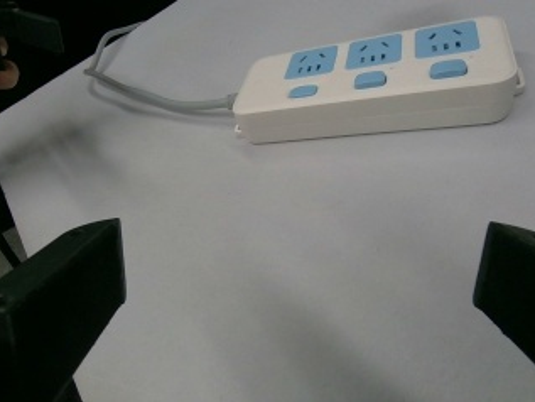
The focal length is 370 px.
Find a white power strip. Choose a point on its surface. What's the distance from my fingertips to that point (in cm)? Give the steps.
Where the fingertips would meet: at (289, 230), depth ≈ 11.2 cm
White power strip: at (429, 76), depth ≈ 19.7 cm
Ahead = object depth - fingertip depth = 19.7 - 11.2 = 8.5 cm
Right of the fingertips ≈ 8.3 cm
Down from the fingertips ≈ -7.7 cm
Straight-line distance = sqrt(ahead^2 + right^2 + down^2) = sqrt(8.5^2 + 8.3^2 + (-7.7)^2) = 14.2 cm
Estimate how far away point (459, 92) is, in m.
0.186
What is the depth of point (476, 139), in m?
0.196
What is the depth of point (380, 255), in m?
0.175
